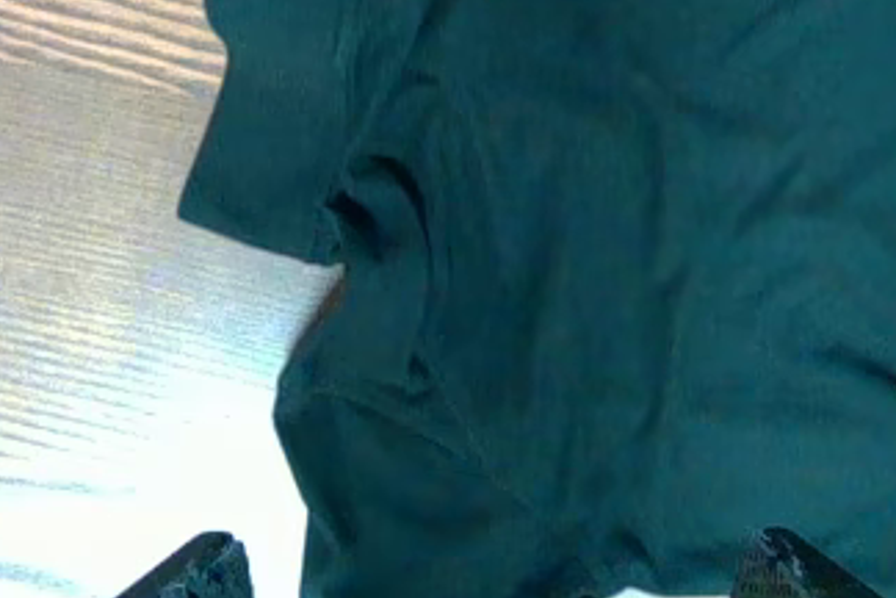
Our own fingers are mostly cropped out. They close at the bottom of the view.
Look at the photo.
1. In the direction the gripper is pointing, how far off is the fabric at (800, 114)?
Roughly 14.3 inches.
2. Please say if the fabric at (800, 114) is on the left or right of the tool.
Hmm, right.
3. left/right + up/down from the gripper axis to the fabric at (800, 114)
Shift 6.0 inches right and 2.4 inches down.
